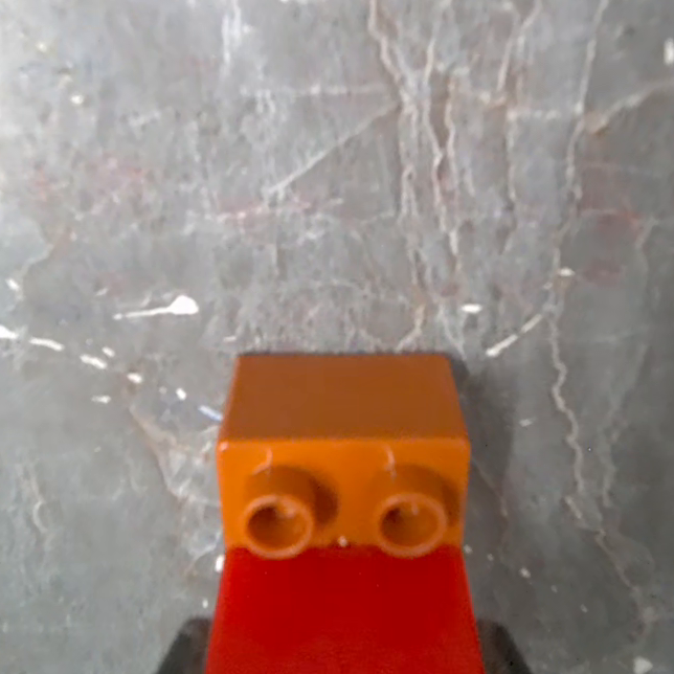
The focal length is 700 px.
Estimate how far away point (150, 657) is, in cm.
13.0
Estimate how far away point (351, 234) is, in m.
0.096
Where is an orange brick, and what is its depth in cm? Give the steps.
Position in the image: (340, 436)
Edge pixels: (218, 455), (469, 455)
Span in the image = 469 - 218 = 251 px
True span ~ 3.2 cm
Distance = focal length * true span / span in the image = 700 * 3.2 / 251 = 8.9 cm
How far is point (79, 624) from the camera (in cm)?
12.6
